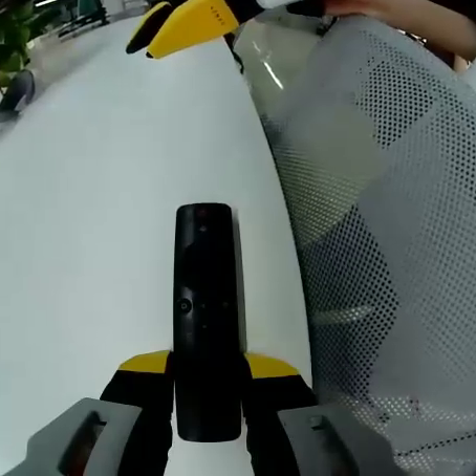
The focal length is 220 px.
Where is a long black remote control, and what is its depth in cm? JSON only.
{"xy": [206, 352], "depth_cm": 10.1}
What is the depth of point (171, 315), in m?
0.135
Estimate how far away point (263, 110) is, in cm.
21.8
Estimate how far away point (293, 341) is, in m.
0.125
